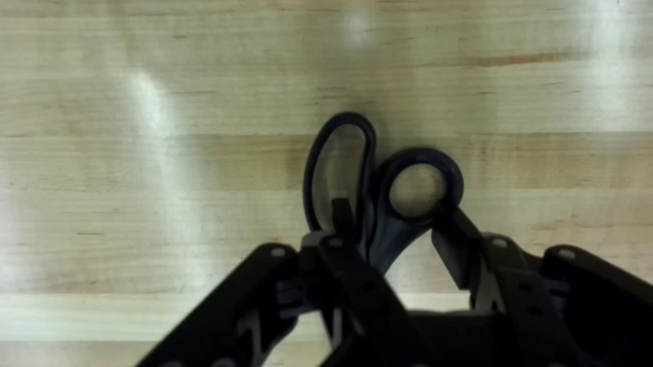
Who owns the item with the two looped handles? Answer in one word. Unknown
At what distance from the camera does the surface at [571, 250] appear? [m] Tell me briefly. About 0.118 metres from the camera.
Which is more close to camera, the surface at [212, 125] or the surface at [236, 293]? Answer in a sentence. The surface at [236, 293] is in front.
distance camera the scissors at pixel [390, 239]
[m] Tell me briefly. Somewhere near 0.178 metres.
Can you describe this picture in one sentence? Black gripper fingers reach around a pair of black-handled scissors lying on a light wooden surface.
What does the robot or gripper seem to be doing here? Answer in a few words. Picking up scissors
